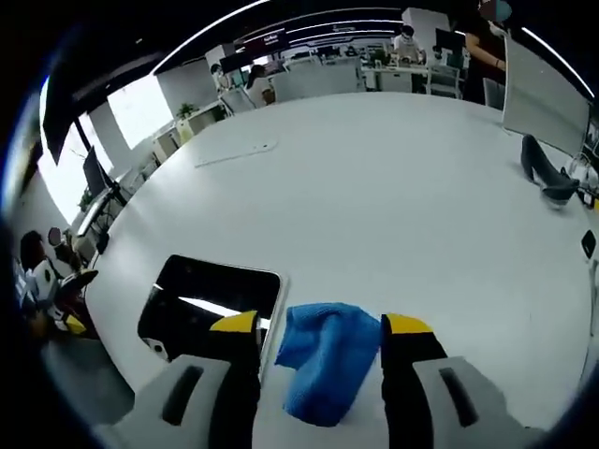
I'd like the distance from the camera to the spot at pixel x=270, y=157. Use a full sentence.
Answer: The distance between the lens and the spot at pixel x=270, y=157 is 42.9 cm.
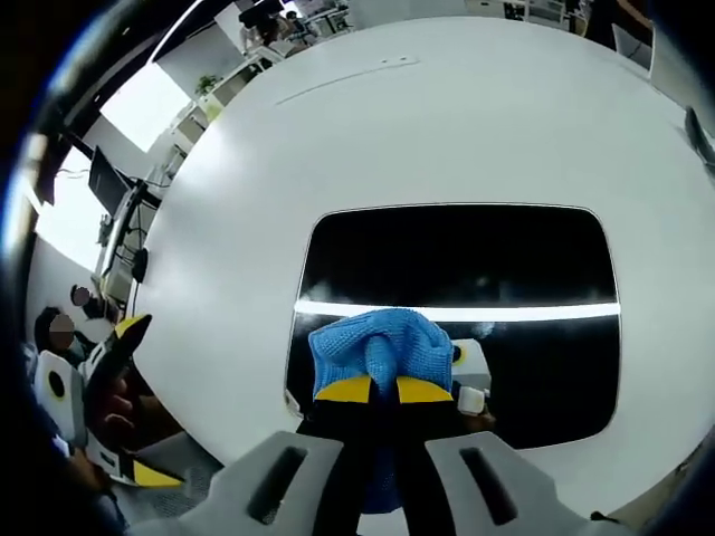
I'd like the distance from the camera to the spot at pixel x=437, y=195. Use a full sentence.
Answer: The distance between the lens and the spot at pixel x=437, y=195 is 16.5 cm.
